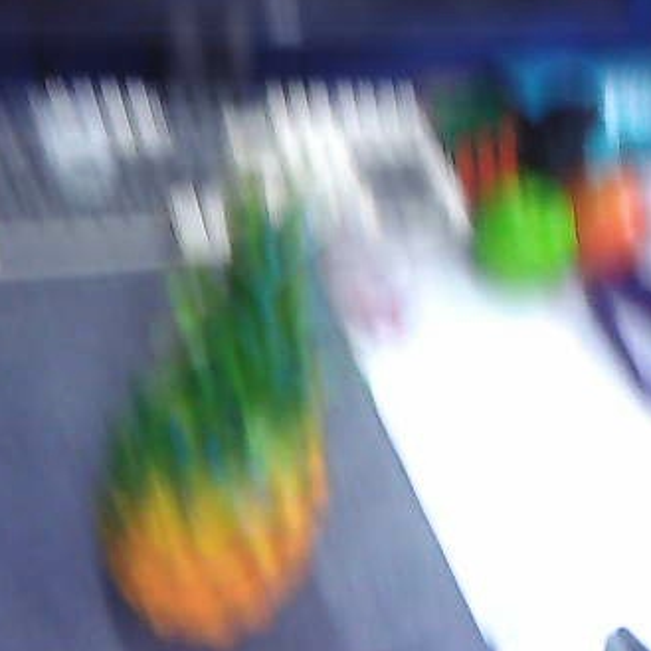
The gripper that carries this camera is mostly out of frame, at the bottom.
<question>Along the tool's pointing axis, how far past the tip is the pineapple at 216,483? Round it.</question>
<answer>approx. 22 cm</answer>
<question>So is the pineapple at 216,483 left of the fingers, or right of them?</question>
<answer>left</answer>
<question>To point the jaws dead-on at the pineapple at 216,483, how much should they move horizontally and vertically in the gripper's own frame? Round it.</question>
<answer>5 cm to the left, 17 cm down</answer>
